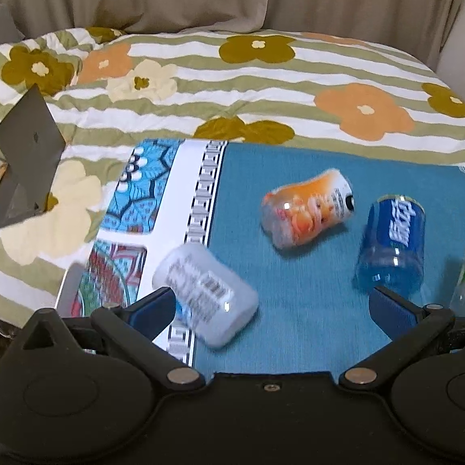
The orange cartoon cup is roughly 5.3 centimeters across.
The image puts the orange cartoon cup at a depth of 27.0 centimeters.
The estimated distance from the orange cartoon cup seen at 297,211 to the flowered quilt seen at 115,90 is 81.7 centimeters.
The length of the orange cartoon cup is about 9.4 centimeters.
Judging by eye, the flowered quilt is 77.7 centimeters from the camera.
